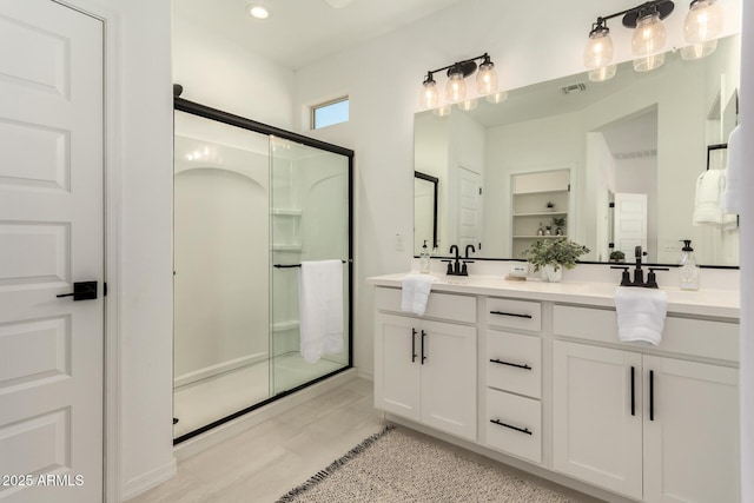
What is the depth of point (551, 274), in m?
2.068
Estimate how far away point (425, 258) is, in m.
2.625
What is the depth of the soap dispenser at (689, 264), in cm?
174.5
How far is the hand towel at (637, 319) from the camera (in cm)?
140.9
